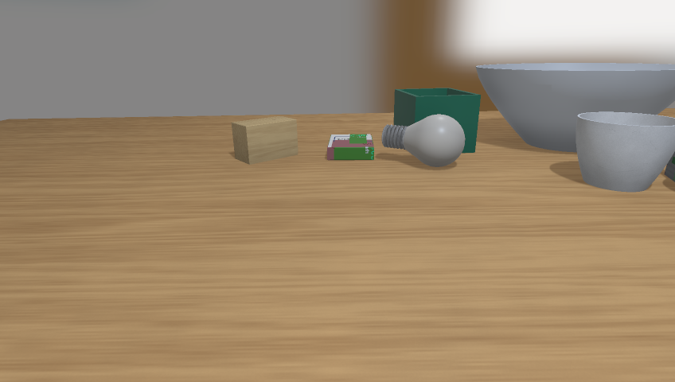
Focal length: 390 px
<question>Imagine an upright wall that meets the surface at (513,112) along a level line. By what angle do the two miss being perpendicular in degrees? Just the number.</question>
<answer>51</answer>
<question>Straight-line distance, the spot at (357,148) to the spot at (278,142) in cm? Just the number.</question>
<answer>9</answer>
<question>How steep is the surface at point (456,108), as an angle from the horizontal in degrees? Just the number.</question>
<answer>90</answer>
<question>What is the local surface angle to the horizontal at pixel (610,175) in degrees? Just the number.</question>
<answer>71</answer>
